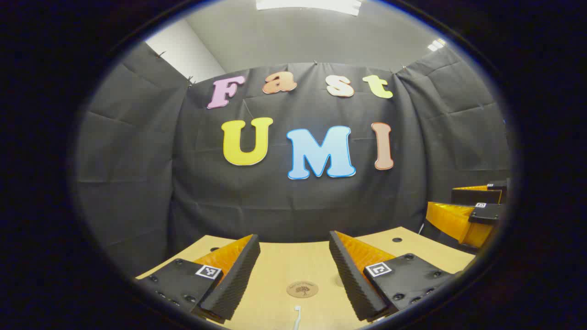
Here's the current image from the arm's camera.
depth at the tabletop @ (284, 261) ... 490 mm
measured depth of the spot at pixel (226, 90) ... 756 mm
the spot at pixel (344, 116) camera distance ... 736 mm
